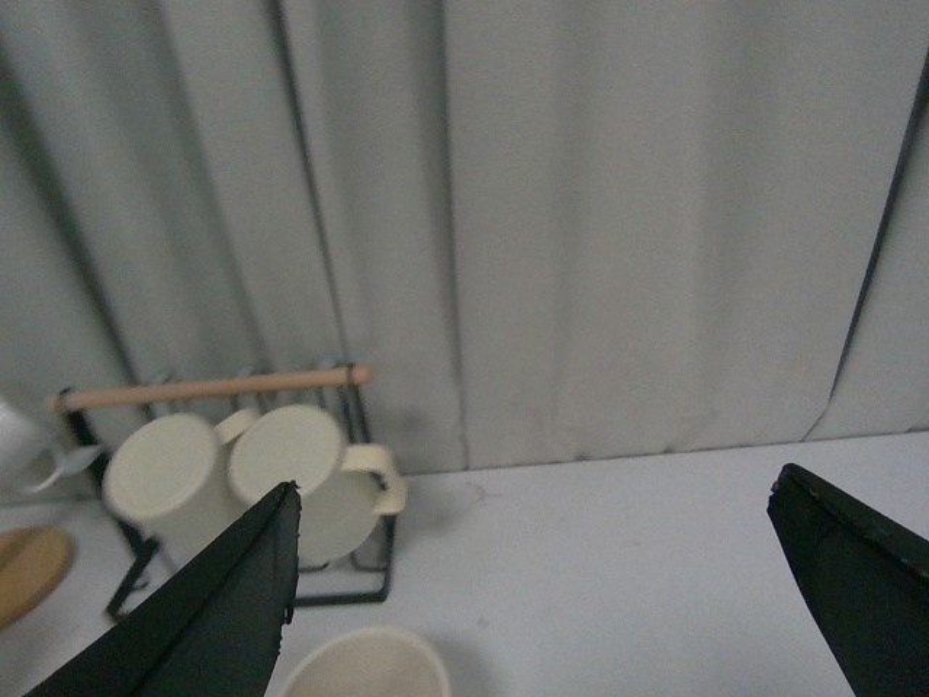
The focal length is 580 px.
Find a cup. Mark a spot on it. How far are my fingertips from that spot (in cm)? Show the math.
Where the fingertips would meet: at (510, 485), depth ≈ 10.0 cm
Cup: at (295, 443), depth ≈ 37.2 cm
Ahead = object depth - fingertip depth = 37.2 - 10.0 = 27.2 cm
Right of the fingertips ≈ -11.7 cm
Down from the fingertips ≈ 3.4 cm
Straight-line distance = √(ahead² + right² + down²) = √(27.2² + (-11.7)² + 3.4²) = 29.8 cm
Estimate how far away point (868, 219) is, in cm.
41.8
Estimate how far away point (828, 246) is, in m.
0.43
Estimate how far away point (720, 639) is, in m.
0.40
